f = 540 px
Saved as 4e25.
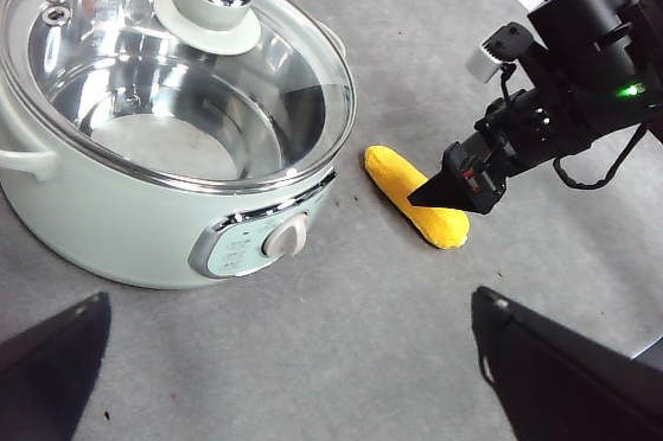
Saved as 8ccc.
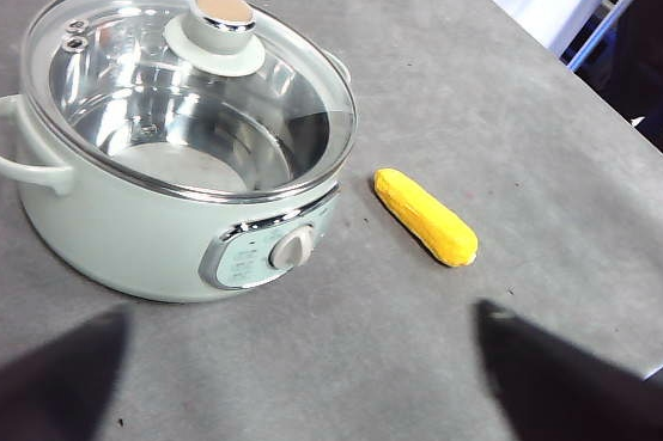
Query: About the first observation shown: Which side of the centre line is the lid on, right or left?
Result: left
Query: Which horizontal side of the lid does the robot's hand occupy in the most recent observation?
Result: right
